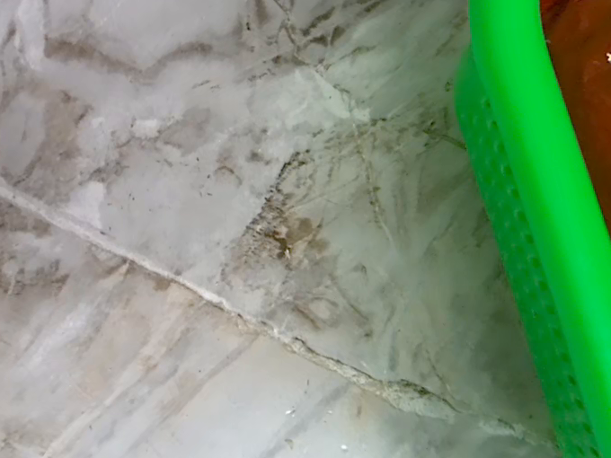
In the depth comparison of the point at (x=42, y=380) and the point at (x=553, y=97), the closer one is the point at (x=553, y=97).
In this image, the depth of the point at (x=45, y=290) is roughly 22.3 cm.
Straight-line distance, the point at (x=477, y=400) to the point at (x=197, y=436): 10.9 cm.
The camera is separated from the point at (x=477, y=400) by 26.1 cm.
